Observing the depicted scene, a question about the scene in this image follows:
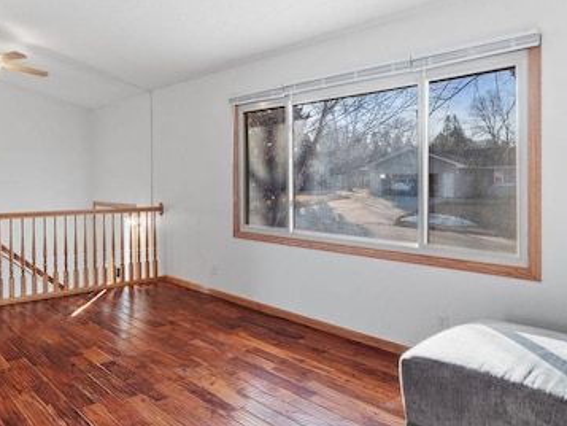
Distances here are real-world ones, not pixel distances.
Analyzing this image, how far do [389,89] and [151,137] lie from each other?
10.6 ft

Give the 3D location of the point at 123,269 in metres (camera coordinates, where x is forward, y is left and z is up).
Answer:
(5.22, 1.82, -0.63)

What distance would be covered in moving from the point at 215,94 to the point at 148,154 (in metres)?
1.51

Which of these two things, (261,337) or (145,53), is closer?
(261,337)

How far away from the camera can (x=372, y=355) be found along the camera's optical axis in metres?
3.40

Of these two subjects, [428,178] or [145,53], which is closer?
[428,178]

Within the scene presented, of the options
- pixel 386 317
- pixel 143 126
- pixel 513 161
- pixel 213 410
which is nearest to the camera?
pixel 213 410

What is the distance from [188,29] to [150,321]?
243 centimetres

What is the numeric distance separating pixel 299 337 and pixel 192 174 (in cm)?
219

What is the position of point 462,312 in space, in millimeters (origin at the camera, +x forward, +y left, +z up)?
(3157, -1065, -595)

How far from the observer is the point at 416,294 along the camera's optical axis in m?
3.35

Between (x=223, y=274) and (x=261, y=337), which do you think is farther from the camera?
(x=223, y=274)

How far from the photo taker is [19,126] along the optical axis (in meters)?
6.45

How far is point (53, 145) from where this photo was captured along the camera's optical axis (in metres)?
6.81

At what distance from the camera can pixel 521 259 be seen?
2.95 meters

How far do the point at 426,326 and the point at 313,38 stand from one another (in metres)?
2.24

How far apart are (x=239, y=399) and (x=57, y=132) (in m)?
5.72

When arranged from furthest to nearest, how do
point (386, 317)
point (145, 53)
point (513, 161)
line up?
1. point (145, 53)
2. point (386, 317)
3. point (513, 161)

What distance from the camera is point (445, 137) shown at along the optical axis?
128 inches

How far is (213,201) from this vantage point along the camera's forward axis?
15.8ft

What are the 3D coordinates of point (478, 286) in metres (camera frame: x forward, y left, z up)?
(3.09, -1.14, -0.43)

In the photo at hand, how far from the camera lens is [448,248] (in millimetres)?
3259

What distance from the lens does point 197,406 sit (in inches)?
100
